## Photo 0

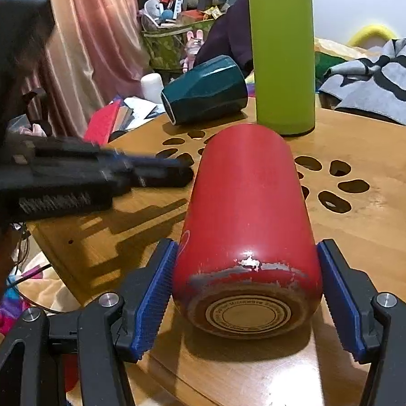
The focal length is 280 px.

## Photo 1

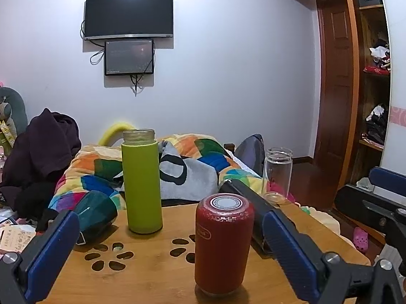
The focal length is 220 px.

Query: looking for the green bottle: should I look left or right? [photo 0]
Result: right
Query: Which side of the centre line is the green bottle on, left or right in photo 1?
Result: left
